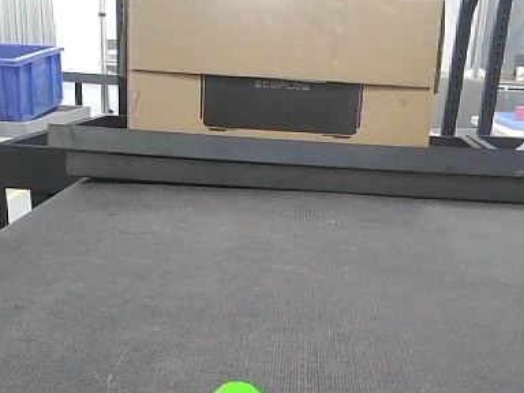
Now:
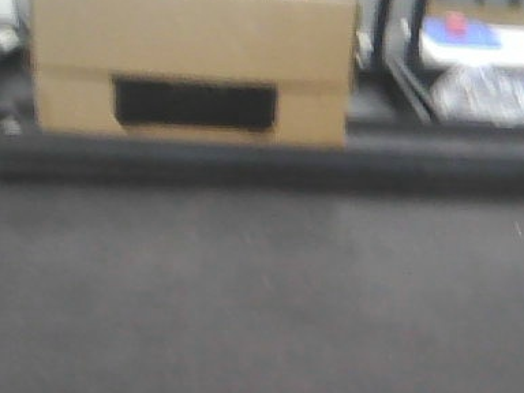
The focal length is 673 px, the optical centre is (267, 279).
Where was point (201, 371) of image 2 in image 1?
[289, 301]
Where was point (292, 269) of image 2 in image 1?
[381, 242]
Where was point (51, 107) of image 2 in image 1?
[141, 108]
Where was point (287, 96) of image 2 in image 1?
[371, 100]
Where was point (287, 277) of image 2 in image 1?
[376, 247]
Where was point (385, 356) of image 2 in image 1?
[492, 302]
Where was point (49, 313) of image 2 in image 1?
[131, 257]
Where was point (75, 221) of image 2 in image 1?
[158, 205]
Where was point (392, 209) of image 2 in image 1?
[482, 210]
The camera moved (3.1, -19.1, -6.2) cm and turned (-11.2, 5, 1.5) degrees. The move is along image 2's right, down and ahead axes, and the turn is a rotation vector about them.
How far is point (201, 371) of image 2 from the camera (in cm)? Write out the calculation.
Match in image 1: (289, 301)
Lens distortion: small
Without the rotation = (289, 301) rotated by (11.2, -5, -1.5) degrees = (229, 169)
Parallax in y = 169 - 371 = -202 px
Pixels from centre = 169 - 279 = -110 px
Depth = (focal length * move down - pixels from centre * move ahead) / parallax = (673 * (-19.1) - (-110) * (-6.2)) / (-202) = (-12854.3 - 682) / (-202) = -13536.3 / (-202) = 67.0 cm
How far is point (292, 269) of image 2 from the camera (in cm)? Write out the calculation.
Match in image 1: (381, 242)
Lens distortion: small
Without the rotation = (381, 242) rotated by (11.2, -5, -1.5) degrees = (321, 106)
Parallax in y = 106 - 269 = -163 px
Pixels from centre = 106 - 279 = -173 px
Depth = (focal length * move down - pixels from centre * move ahead) / parallax = (673 * (-19.1) - (-173) * (-6.2)) / (-163) = (-12854.3 - 1072.6) / (-163) = -13926.9 / (-163) = 85.4 cm
